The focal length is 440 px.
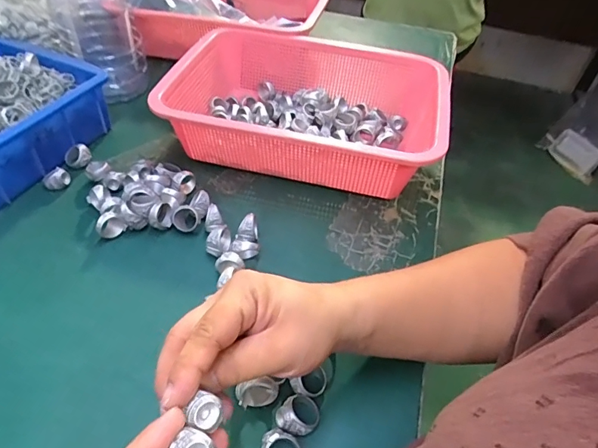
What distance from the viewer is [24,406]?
0.977ft

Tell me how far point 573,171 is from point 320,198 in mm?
1783

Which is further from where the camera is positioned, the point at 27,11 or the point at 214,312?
the point at 27,11

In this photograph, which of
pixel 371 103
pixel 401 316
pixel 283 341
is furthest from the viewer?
pixel 371 103

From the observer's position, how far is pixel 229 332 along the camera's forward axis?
0.761ft

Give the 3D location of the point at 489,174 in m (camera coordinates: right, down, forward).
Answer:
(0.733, -0.189, 1.708)

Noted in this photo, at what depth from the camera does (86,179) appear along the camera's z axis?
452 millimetres

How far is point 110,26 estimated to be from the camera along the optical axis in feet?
1.84

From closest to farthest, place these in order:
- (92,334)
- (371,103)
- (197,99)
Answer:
(92,334) → (197,99) → (371,103)

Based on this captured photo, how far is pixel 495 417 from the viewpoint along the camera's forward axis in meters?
0.21

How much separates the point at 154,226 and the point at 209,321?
211 mm

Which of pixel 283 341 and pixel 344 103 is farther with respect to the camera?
pixel 344 103

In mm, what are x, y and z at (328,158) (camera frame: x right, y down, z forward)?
(28, -63, 419)

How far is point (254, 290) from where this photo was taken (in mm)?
244

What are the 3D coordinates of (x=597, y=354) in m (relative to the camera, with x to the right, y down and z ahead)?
(0.131, 0.058, 0.196)

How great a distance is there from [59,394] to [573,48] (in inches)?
106.00

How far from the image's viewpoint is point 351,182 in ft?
1.50

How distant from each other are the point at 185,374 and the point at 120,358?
142 mm

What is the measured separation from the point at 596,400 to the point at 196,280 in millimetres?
287

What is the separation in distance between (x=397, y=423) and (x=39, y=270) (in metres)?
0.32

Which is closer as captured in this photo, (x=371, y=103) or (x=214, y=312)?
(x=214, y=312)

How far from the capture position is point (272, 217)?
1.439ft

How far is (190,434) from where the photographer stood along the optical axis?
7.88 inches
